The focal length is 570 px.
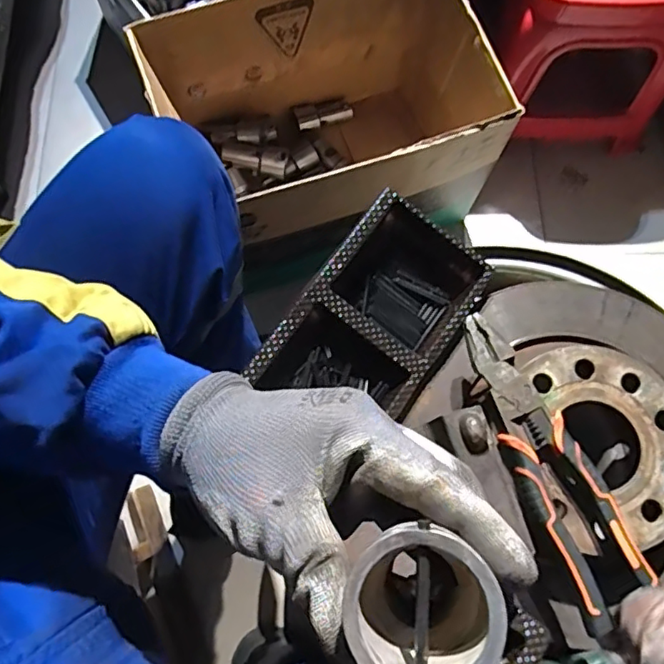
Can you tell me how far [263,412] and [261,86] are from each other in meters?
0.633

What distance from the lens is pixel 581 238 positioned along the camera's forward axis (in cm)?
84.8

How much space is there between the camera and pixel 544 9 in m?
0.649

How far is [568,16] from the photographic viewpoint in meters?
0.648

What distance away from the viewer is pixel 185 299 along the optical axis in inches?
16.27

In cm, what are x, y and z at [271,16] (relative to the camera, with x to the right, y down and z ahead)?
(-7.1, -36.8, 65.2)

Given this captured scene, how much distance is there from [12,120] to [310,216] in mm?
528

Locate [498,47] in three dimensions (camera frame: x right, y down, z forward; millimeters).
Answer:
(207, -355, 702)

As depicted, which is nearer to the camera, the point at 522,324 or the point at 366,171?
the point at 522,324

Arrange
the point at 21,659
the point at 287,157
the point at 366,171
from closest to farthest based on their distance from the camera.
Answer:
the point at 21,659, the point at 366,171, the point at 287,157

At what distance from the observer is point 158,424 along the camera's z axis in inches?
9.90

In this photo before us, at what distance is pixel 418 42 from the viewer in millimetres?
749

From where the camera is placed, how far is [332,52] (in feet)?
2.377

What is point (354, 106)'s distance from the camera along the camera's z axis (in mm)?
869

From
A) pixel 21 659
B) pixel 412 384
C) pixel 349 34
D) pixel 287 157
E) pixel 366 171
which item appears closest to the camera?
pixel 21 659

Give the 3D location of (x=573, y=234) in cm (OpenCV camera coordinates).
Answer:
(35.9, -14.5, 85.0)

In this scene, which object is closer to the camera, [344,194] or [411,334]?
[411,334]

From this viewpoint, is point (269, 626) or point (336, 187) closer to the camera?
point (336, 187)

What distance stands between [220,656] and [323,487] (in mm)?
623

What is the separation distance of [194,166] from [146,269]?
0.081 m

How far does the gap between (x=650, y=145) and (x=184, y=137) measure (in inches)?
30.46

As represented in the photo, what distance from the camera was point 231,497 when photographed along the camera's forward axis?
0.730 ft

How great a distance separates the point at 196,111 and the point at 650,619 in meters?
0.756
